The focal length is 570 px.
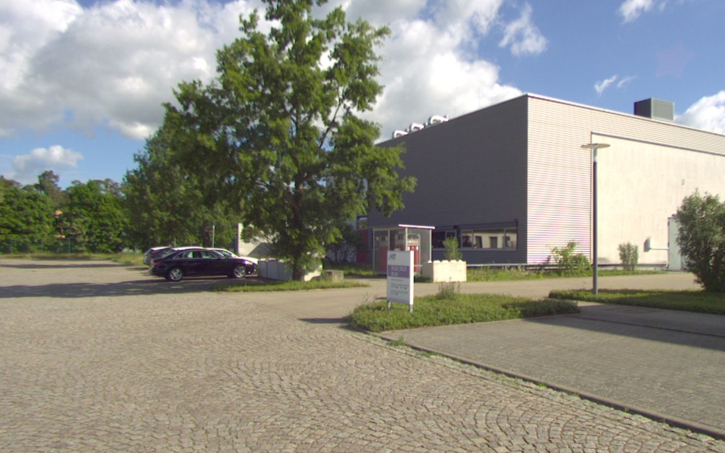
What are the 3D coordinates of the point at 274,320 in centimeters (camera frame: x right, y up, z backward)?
(-171, -179, -1123)

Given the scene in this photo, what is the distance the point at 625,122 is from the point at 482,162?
8568mm

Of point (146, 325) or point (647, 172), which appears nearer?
point (146, 325)

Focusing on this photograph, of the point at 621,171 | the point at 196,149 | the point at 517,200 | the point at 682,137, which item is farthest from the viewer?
the point at 682,137

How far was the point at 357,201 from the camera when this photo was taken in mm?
21048

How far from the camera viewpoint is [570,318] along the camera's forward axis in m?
10.5

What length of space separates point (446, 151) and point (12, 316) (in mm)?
24830

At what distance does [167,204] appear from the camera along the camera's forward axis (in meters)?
47.0

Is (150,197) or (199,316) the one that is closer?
(199,316)

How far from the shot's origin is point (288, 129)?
19.3m

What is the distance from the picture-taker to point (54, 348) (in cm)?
846

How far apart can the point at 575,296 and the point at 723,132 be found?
28.0 m

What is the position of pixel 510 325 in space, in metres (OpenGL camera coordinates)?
(2.56, -1.66, -9.55)

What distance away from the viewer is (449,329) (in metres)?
9.45

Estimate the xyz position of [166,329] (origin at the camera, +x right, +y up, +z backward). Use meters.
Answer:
(-3.38, -1.73, -10.09)

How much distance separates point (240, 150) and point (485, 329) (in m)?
11.1

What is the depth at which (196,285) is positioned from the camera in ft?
74.4

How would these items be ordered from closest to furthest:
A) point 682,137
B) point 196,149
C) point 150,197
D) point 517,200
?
point 196,149 → point 517,200 → point 682,137 → point 150,197

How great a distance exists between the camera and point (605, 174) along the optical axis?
2981cm

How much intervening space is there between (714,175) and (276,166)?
2883 centimetres

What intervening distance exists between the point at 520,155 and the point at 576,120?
3986 mm

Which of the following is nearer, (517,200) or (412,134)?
(517,200)

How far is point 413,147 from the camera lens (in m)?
36.4
